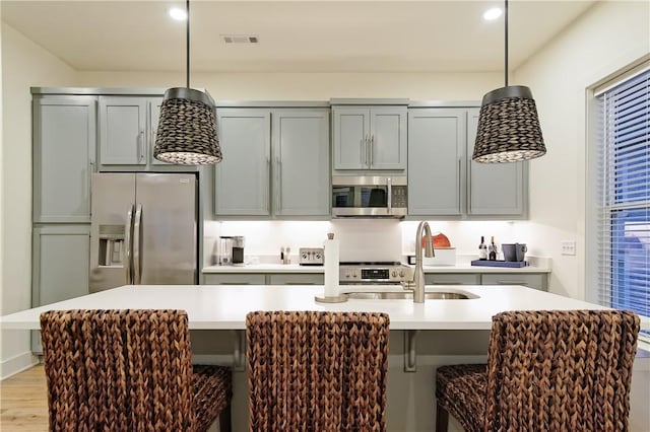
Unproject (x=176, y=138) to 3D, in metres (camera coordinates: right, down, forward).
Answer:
(-0.66, -0.35, 1.66)

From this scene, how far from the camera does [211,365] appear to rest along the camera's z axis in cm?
171

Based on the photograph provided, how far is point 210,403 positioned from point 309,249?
2.22m

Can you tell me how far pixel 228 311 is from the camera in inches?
61.2

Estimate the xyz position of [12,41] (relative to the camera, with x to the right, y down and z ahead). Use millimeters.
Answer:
(-2677, -1502, 3197)

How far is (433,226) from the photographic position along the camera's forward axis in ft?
13.3

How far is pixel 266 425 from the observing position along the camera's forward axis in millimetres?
1190

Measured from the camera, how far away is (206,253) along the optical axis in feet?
11.1

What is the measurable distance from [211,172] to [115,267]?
1181 mm

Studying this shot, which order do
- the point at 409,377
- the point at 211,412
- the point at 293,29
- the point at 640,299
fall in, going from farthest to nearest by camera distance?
1. the point at 293,29
2. the point at 640,299
3. the point at 409,377
4. the point at 211,412

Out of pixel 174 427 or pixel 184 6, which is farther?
pixel 184 6

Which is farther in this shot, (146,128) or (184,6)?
(146,128)

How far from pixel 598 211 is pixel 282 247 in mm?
2774

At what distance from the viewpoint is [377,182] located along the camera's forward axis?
3609 mm

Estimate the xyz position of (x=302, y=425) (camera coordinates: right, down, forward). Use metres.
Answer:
(-0.07, 0.67, 1.19)

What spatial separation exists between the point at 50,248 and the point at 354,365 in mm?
3392

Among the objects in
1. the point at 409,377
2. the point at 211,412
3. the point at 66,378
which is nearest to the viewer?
the point at 66,378

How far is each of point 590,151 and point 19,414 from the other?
4.52 meters

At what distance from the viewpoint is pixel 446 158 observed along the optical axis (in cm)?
369

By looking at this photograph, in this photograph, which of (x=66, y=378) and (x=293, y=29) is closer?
(x=66, y=378)

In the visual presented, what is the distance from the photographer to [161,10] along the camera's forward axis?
2908mm

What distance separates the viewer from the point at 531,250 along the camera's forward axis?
3650 millimetres

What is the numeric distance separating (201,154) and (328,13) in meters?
1.85
